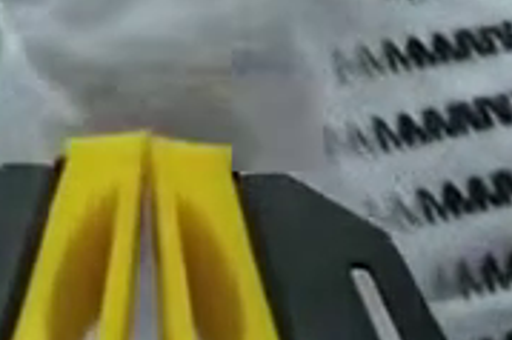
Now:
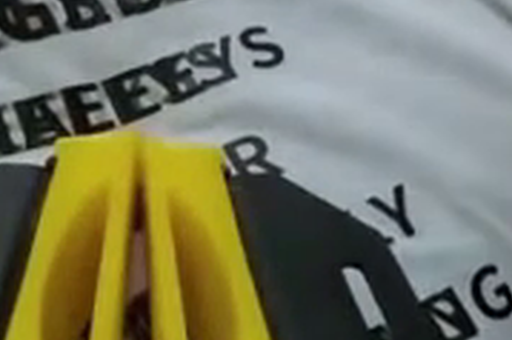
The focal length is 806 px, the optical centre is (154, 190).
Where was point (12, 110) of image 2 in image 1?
out of view
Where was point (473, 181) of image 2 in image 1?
out of view
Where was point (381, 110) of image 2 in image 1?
out of view
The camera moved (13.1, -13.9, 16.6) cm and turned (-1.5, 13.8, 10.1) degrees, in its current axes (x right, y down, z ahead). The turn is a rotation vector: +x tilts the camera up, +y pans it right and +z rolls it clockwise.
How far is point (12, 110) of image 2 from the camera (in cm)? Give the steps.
In image 1: out of view, so can't triangulate
Depth ≈ 18.3 cm
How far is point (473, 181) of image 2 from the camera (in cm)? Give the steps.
In image 1: out of view, so can't triangulate
Depth ≈ 20.0 cm
